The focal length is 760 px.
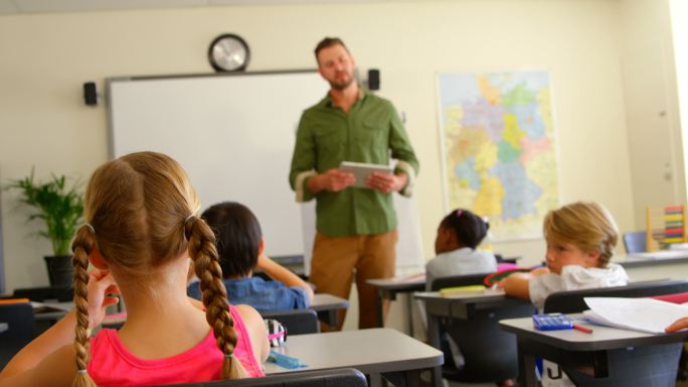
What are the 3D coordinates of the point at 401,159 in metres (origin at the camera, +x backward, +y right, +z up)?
(-4.27, 0.32, 0.19)

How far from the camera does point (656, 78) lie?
21.0 feet

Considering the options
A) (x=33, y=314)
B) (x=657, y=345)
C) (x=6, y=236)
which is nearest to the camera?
(x=657, y=345)

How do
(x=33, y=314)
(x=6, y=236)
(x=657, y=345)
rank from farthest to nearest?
(x=6, y=236)
(x=33, y=314)
(x=657, y=345)

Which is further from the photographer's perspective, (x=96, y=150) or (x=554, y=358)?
(x=96, y=150)

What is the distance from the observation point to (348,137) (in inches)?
164

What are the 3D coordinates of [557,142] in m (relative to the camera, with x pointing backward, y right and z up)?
(-6.80, 1.91, 0.45)

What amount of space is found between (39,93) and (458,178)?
357cm

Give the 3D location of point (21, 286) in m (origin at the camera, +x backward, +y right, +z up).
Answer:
(-6.03, -2.56, -0.74)

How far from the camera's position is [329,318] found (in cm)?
282

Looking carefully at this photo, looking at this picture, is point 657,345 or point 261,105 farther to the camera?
point 261,105

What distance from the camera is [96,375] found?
117 centimetres

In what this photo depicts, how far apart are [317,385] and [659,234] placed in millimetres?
4243

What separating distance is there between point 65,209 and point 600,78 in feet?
15.6

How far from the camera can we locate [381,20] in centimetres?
664

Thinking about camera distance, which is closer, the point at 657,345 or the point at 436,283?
the point at 657,345

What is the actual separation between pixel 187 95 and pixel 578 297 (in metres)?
4.68

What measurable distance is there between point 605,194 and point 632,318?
537cm

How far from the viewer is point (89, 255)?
120 cm

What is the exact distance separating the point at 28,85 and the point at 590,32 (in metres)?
4.91

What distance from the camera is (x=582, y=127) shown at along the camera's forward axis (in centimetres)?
688

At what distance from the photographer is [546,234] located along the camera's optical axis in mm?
2578

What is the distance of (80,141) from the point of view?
243 inches
